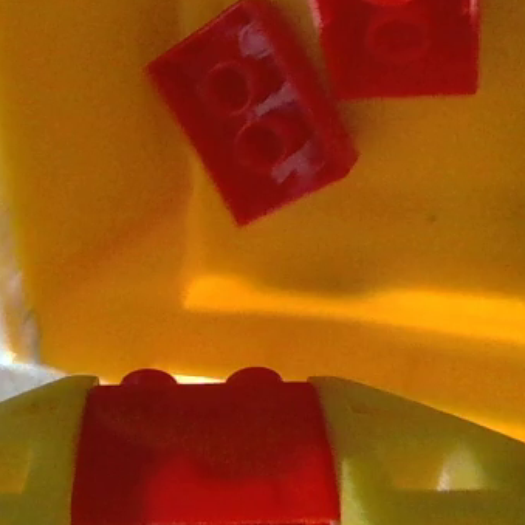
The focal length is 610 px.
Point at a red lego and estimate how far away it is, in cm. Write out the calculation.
Position in the image: (242, 89)
Endpoints: (206, 26), (303, 195)
Size in pixels = √((303 - 206)² + (195 - 26)²) = 195 px
True size ≈ 4.8 cm
Distance from the camera = focal length × true size / size in pixels = 610 × 4.8 / 195 = 15.0 cm
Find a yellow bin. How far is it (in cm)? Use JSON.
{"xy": [493, 271], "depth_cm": 15.5}
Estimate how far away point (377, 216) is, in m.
0.164
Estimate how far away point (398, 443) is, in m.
0.070
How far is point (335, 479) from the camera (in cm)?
6.8
